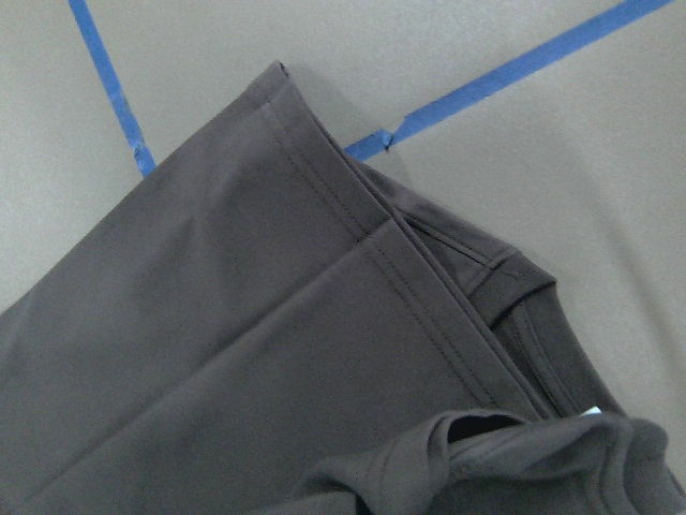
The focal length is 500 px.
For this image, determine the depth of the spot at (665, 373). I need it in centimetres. 21.5
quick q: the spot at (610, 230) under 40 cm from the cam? yes
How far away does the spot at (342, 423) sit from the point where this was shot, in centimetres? 24.3
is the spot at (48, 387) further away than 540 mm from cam no
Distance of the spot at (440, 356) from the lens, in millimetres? 230
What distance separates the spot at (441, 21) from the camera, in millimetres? 237
